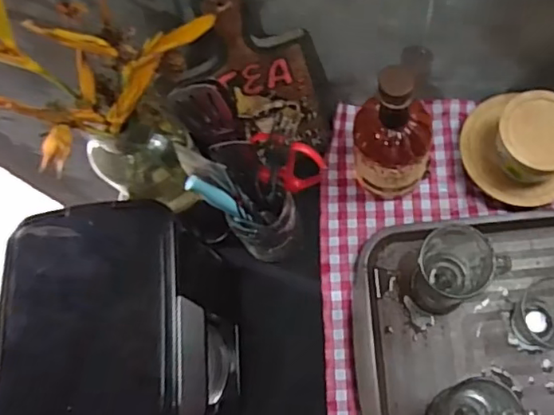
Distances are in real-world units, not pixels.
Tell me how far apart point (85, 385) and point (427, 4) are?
0.45 m

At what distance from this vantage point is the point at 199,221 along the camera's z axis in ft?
2.39

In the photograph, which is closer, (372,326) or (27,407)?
(27,407)

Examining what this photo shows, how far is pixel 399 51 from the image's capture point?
0.62 meters

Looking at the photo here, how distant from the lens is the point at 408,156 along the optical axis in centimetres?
57.8

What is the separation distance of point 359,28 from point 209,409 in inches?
17.04

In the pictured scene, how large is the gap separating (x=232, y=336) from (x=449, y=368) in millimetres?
252

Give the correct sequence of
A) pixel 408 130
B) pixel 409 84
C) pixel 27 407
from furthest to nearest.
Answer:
pixel 408 130 > pixel 409 84 > pixel 27 407

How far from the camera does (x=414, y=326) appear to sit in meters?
0.65

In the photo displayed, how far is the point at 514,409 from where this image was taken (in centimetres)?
49.1

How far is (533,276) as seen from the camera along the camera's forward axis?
644 mm

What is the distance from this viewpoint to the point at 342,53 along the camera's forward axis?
2.075ft

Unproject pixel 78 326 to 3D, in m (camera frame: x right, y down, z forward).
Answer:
(-0.145, 0.089, 0.452)

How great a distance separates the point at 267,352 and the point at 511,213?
34.0 cm

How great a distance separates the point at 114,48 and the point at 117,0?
10.8cm

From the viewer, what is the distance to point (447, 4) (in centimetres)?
53.1

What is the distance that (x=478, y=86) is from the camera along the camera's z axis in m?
0.68

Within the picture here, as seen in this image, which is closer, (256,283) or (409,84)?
(409,84)

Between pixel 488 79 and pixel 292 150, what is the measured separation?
32.3 cm

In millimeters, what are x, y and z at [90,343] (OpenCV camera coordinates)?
(-134, 100, 445)

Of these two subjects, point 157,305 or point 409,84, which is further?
point 409,84

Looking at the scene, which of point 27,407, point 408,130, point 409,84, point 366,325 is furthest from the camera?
point 366,325

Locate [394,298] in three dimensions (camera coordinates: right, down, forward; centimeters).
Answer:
(14.4, 11.0, 66.2)
